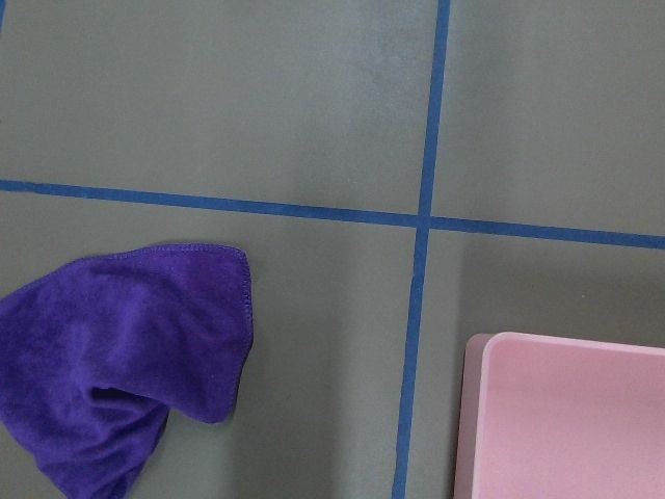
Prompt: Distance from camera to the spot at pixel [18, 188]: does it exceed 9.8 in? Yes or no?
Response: yes

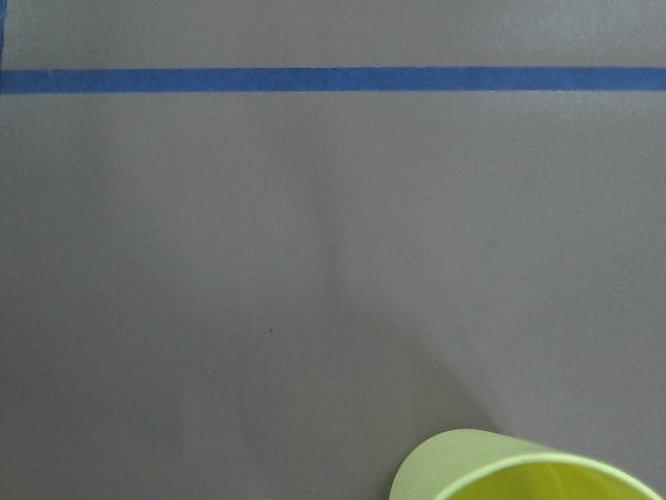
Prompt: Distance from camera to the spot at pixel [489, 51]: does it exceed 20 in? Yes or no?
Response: no

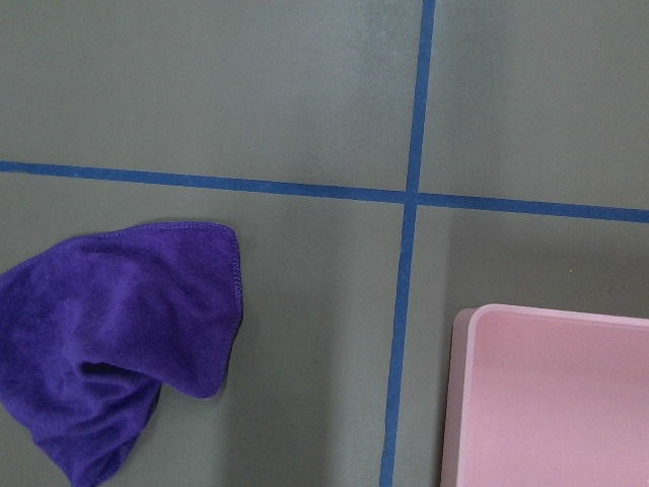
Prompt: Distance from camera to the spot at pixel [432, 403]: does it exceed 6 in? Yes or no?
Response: yes

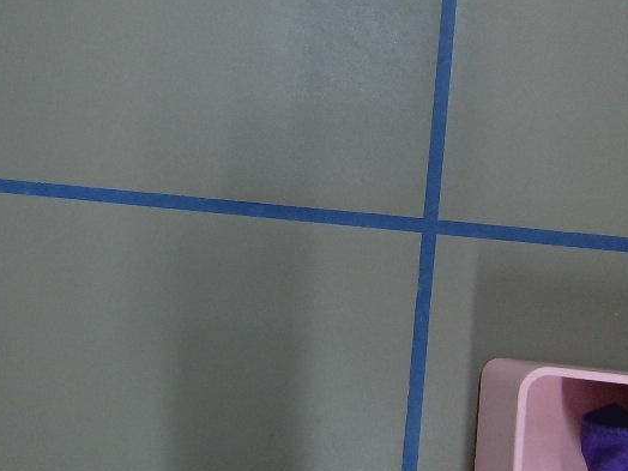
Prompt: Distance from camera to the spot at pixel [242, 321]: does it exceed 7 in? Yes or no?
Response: yes

